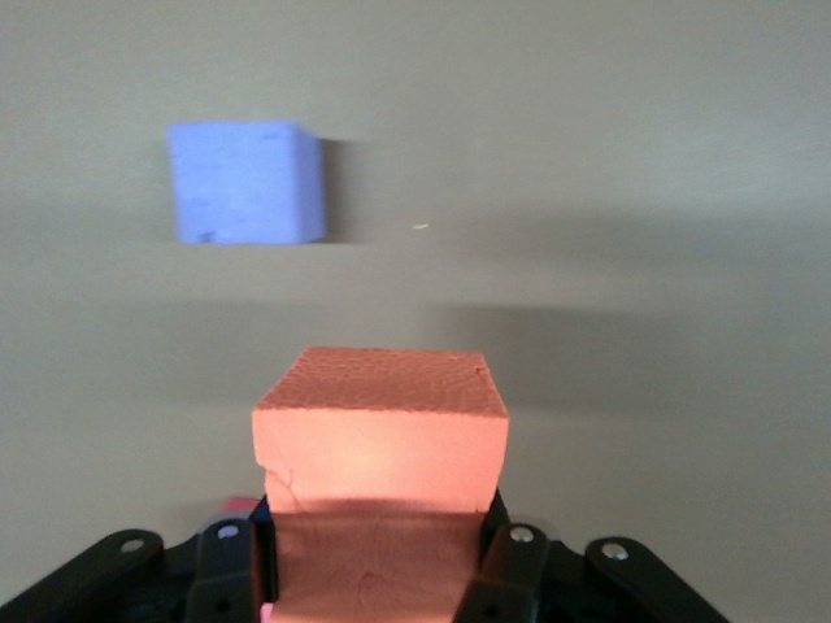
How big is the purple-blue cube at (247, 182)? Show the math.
Actual size ≈ 7.6 cm
Edges: (174, 184), (322, 181)
Size in pixels = √((322 - 174)² + (184 - 181)²) = 148 px
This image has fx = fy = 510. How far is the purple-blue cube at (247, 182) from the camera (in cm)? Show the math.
Depth = focal length · actual size / size in pixels = 510 · 7.6 / 148 = 26.2 cm
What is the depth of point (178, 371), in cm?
33.0
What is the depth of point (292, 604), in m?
0.13
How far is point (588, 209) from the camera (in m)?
0.30
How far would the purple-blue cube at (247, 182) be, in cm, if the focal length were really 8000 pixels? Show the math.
Depth = focal length · actual size / size in pixels = 8000 · 7.6 / 148 = 410.8 cm
